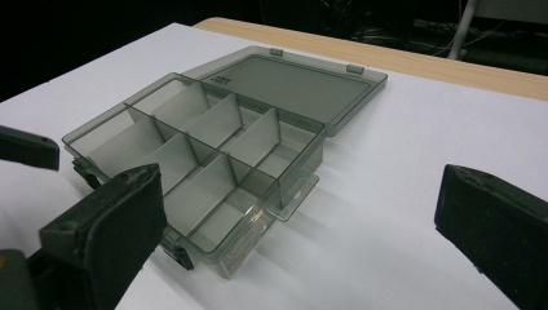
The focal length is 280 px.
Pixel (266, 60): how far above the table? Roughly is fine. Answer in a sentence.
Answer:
It's 0 cm up.
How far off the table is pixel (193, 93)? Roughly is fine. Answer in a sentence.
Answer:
It's 3 cm up.
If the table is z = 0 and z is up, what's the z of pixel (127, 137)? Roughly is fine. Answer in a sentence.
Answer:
It's 4 cm up.
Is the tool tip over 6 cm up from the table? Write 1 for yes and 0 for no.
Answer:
1
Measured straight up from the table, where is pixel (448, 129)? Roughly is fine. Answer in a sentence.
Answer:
Its height is 0 cm.
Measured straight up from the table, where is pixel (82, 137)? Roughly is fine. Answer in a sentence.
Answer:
Its height is 3 cm.
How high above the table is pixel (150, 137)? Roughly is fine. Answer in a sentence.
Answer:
It's 2 cm up.
